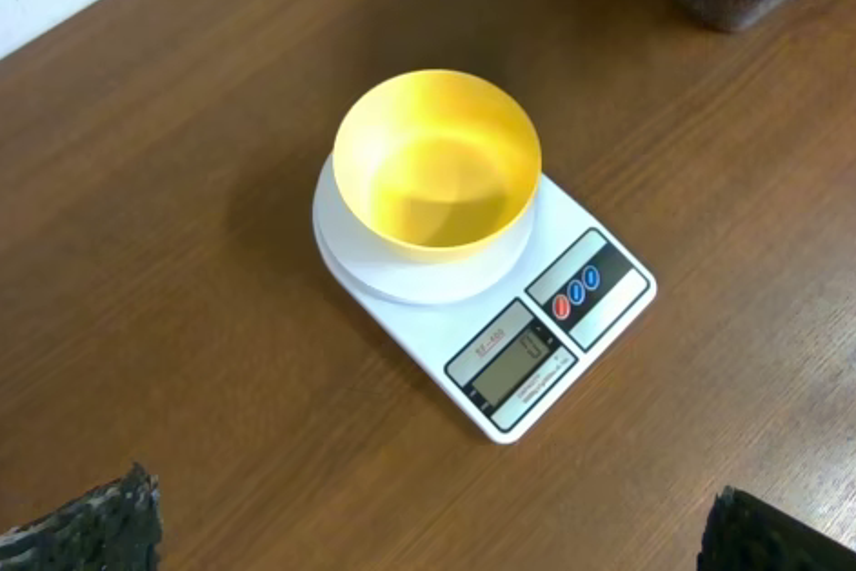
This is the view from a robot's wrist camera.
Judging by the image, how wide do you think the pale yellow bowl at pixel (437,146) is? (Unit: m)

0.117 metres.

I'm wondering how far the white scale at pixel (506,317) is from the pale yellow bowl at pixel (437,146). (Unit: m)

0.122 metres.

